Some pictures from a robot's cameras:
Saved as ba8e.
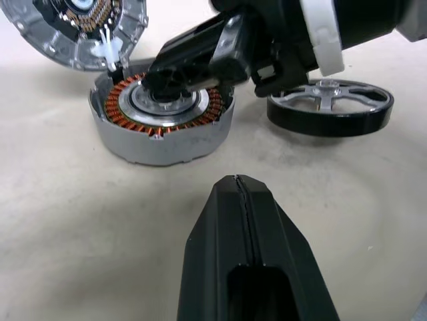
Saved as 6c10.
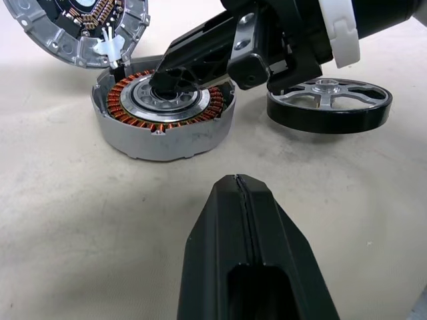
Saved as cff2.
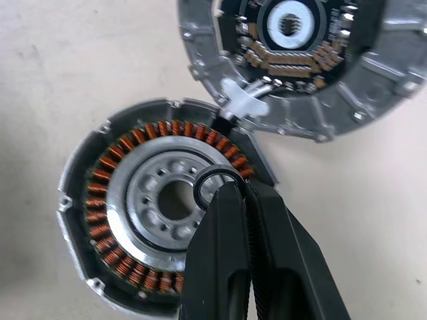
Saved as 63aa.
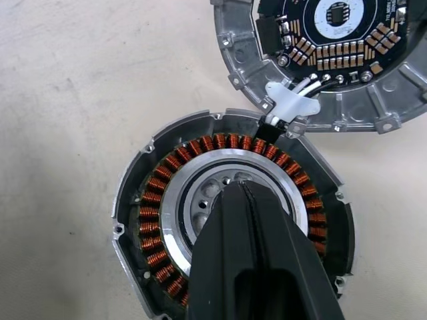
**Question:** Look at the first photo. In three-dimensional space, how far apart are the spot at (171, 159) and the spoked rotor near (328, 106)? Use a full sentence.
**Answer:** In the real scene, the spot at (171, 159) and the spoked rotor near (328, 106) are separated by 4 in, point to point.

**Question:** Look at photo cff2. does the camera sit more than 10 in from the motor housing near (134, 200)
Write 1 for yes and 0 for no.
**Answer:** 0

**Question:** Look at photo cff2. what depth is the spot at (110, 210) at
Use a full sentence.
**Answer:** From where the picture was taken, the spot at (110, 210) is about 4 in away.

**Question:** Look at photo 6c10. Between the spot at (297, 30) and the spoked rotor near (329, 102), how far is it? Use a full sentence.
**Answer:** distance from the spoked rotor near (329, 102) to the spot at (297, 30) is roughly 3 in

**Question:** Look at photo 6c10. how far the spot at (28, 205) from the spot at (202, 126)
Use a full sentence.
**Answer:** A straight line from the spot at (28, 205) to the spot at (202, 126) would be 4 in long.

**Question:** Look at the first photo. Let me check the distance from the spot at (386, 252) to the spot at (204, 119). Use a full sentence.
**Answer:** Taking depth into account, the spot at (386, 252) and the spot at (204, 119) are 5 in apart.

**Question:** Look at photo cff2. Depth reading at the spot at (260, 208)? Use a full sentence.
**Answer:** Looking through the camera, the spot at (260, 208) is about 3 in away.

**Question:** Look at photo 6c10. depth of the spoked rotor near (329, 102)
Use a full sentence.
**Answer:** The spoked rotor near (329, 102) appears at a camera distance of 7 in.

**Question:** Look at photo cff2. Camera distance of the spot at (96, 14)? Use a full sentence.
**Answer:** As far as I can tell, the spot at (96, 14) is 7 in from the camera.

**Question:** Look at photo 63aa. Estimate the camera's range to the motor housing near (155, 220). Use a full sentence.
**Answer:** The motor housing near (155, 220) appears at a camera distance of 4 in.

